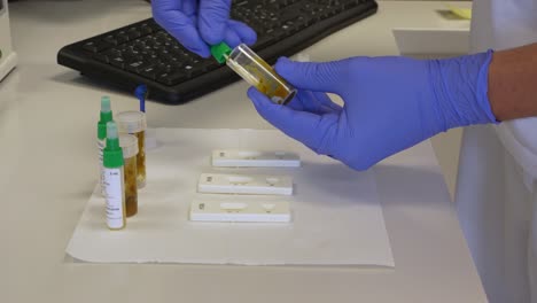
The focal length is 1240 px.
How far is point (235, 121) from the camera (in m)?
1.103
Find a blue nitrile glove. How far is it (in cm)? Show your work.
Location: (379, 102)
Opposite edges: (262, 114), (487, 91)
Size in pixels = √((487 − 262)² + (114 − 91)²) = 226 px
True size ≈ 17.5 cm
Distance = focal length × true size / size in pixels = 1240 × 17.5 / 226 = 96.0 cm
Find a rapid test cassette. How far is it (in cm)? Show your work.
Location: (240, 211)
Opposite edges: (191, 211), (289, 211)
Size in pixels = 289 − 191 = 98 px
True size ≈ 7.3 cm
Distance = focal length × true size / size in pixels = 1240 × 7.3 / 98 = 92.4 cm
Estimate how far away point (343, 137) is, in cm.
95.9
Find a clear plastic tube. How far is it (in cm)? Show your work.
Location: (259, 75)
Opposite edges: (231, 52), (290, 99)
Size in pixels = √((290 − 231)² + (99 − 52)²) = 75 px
True size ≈ 6.1 cm
Distance = focal length × true size / size in pixels = 1240 × 6.1 / 75 = 100.9 cm
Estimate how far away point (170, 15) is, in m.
1.058
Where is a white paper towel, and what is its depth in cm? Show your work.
Location: (301, 241)
Opposite edges: (85, 211), (381, 211)
Size in pixels = 381 − 85 = 296 px
True size ≈ 21.8 cm
Distance = focal length × true size / size in pixels = 1240 × 21.8 / 296 = 91.3 cm
